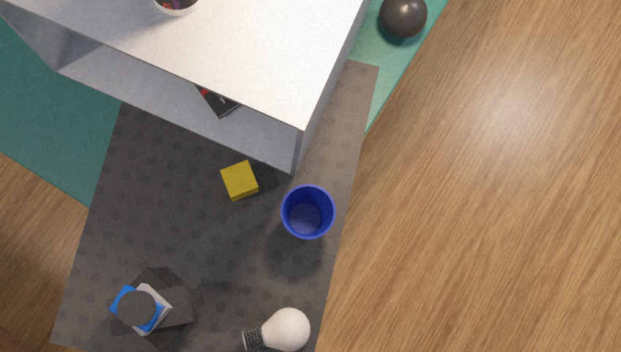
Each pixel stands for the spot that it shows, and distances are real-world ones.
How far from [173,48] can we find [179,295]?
0.973 ft

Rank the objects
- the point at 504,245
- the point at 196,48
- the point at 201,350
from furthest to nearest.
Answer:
the point at 504,245 > the point at 201,350 > the point at 196,48

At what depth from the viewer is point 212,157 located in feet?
2.98

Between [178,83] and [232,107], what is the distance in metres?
0.09

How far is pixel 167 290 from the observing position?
79.4 cm

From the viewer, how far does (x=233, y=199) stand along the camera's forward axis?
2.894 feet

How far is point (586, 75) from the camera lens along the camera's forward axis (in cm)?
168.6

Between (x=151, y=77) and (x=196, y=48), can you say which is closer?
(x=196, y=48)

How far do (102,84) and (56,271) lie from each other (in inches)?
29.86

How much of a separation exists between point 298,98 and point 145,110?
0.32 metres

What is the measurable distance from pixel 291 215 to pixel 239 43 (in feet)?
0.96

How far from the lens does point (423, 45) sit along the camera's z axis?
1674 mm

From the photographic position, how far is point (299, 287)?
2.900 ft

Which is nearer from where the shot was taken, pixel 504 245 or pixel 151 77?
pixel 151 77

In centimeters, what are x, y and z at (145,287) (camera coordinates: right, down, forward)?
(-18.5, 12.4, 75.3)

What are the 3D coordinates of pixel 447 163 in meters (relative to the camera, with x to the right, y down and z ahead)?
(0.332, -0.029, 1.623)

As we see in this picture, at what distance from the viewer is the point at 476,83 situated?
166.4 cm

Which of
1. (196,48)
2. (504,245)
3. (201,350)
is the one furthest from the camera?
(504,245)

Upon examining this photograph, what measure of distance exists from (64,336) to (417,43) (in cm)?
61.8

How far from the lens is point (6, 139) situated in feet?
2.94

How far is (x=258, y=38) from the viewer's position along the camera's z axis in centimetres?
67.5

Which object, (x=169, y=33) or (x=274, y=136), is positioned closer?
(x=169, y=33)

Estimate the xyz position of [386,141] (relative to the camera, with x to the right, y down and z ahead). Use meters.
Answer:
(0.183, -0.082, 1.623)
